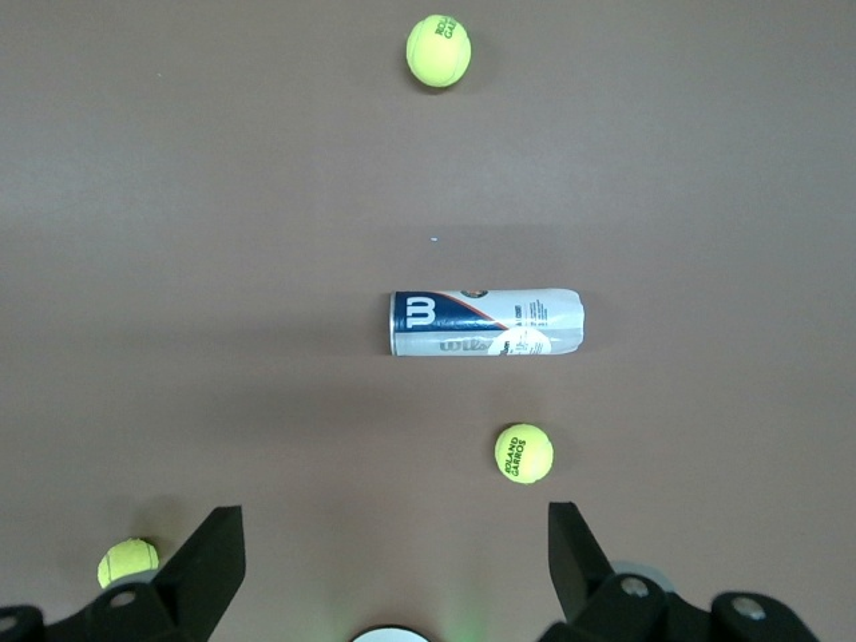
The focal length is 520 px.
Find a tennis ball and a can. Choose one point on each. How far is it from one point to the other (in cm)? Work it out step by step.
Tennis ball: at (438, 43), depth ~ 52.2 cm
Can: at (432, 321), depth ~ 55.6 cm
Offset across the image ~ 28.3 cm
Depth offset = 55.6 - 52.2 = 3.4 cm
Distance = sqrt(offset across the image**2 + depth offset**2) = sqrt(28.3**2 + 3.4**2) = 28.5 cm
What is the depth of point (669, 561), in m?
0.68
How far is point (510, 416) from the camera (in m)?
0.65
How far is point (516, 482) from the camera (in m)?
0.67
